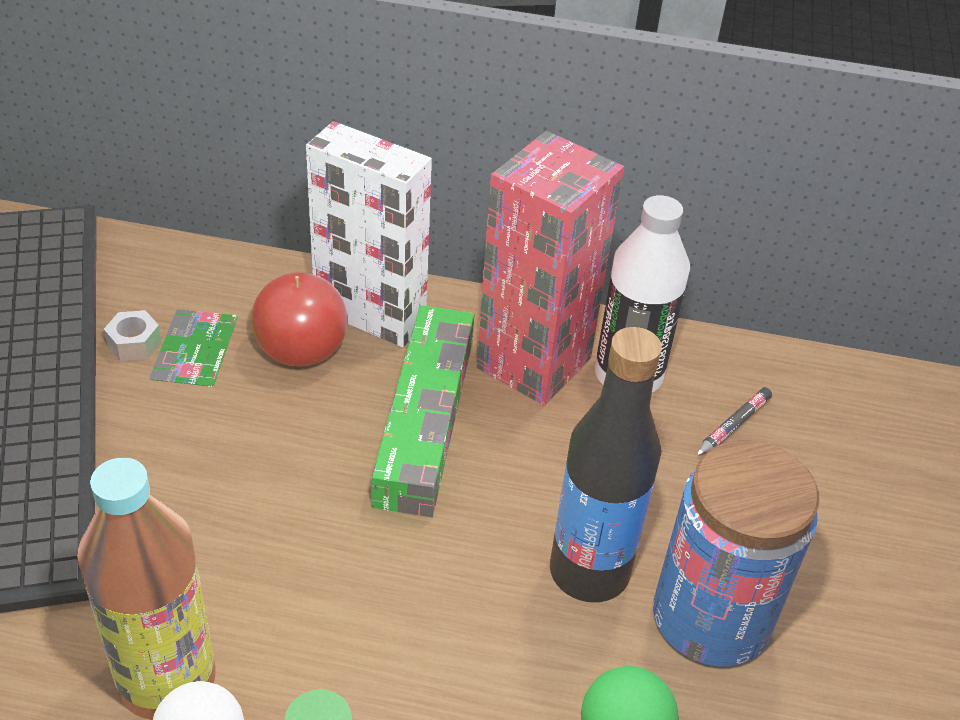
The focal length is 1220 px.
[request] Guess how far the box at pixel (545, 264) is from the lens.
A) 3532 mm B) 911 mm C) 1794 mm
[reply] B
[request] Please report the distance between the lens and the nut at pixel (132, 327).
A) 1034 mm B) 1513 mm
[reply] A
[request] depth of point (655, 72)
A) 1251 mm B) 611 mm C) 5242 mm D) 2561 mm
[reply] A
[request] Is the pen at pixel (736, 420) located more distant from the camera compared to point (33, 675)?
A) Yes B) No
[reply] A
[request] Tell me the distance between the camera and the card at pixel (194, 348).
A) 1480 mm B) 1032 mm C) 501 mm D) 719 mm
[reply] B
[request] For point (177, 324) and point (555, 217), which is farther from the camera?
A) point (177, 324) B) point (555, 217)
[reply] A
[request] does point (756, 409) exceed 570 mm in distance from the camera
A) Yes B) No
[reply] A
